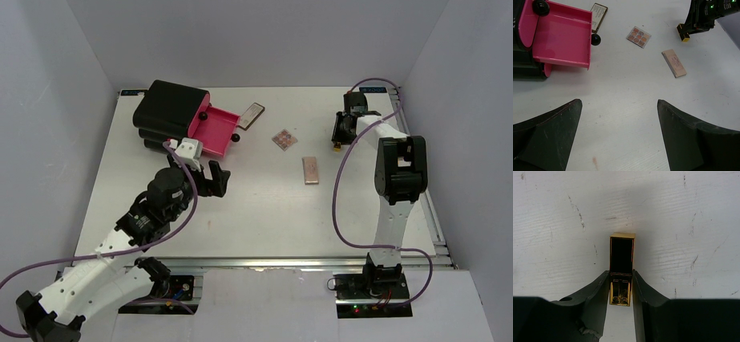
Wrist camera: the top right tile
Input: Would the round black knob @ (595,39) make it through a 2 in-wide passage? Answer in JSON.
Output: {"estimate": true}
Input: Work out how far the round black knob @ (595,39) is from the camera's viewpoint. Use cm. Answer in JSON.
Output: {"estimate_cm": 35.4}
